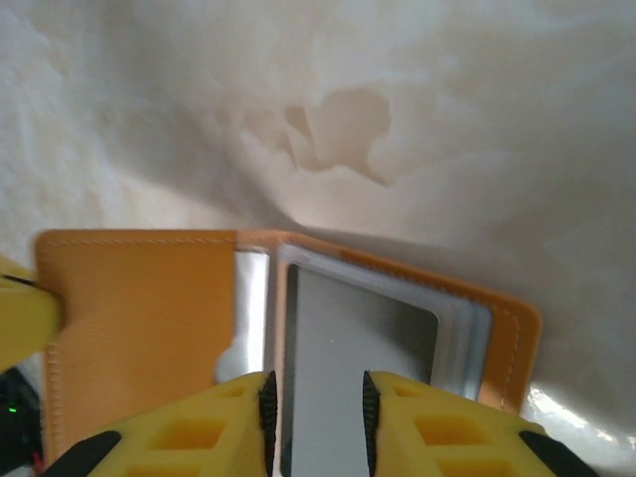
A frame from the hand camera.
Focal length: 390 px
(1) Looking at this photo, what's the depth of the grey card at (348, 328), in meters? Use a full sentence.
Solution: The distance between the lens and the grey card at (348, 328) is 0.126 m.
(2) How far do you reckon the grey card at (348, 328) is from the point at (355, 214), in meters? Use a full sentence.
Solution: The direct distance between the grey card at (348, 328) and the point at (355, 214) works out to 0.037 m.
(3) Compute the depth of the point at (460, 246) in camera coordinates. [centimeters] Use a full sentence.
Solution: The point at (460, 246) sits 10.4 cm from the camera.
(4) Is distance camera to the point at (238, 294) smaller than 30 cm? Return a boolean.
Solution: True
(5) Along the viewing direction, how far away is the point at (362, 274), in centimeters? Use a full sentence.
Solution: Along the camera's viewing axis, the point at (362, 274) is 11.8 cm out.
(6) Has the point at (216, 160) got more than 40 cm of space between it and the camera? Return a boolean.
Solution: False
